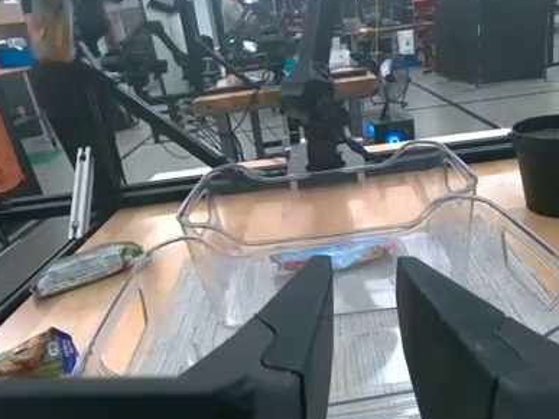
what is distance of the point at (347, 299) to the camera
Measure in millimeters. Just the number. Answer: 409
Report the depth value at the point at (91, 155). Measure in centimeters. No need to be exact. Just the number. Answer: 76
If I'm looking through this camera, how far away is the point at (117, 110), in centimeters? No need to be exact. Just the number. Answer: 77
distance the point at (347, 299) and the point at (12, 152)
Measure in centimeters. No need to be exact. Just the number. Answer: 374
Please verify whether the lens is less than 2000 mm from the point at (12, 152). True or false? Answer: false
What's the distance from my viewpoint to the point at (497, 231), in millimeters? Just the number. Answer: 488
